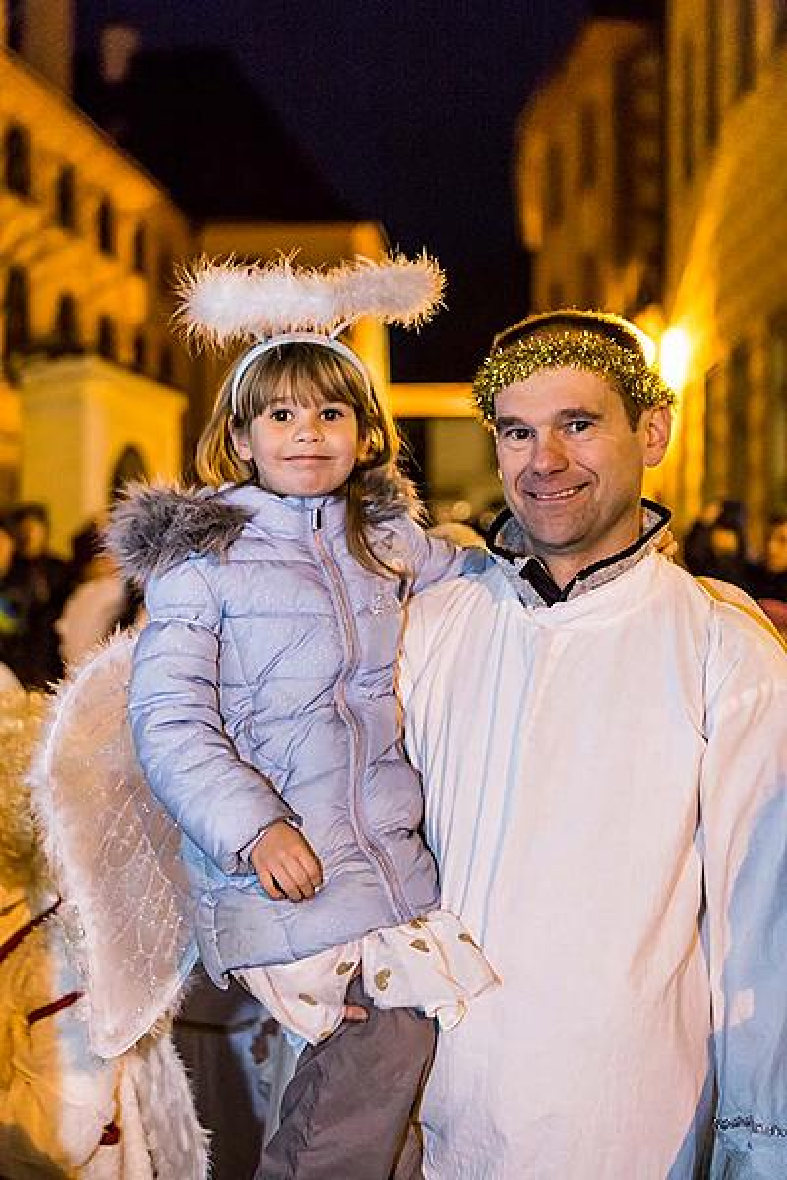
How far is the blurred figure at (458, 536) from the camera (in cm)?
447.5
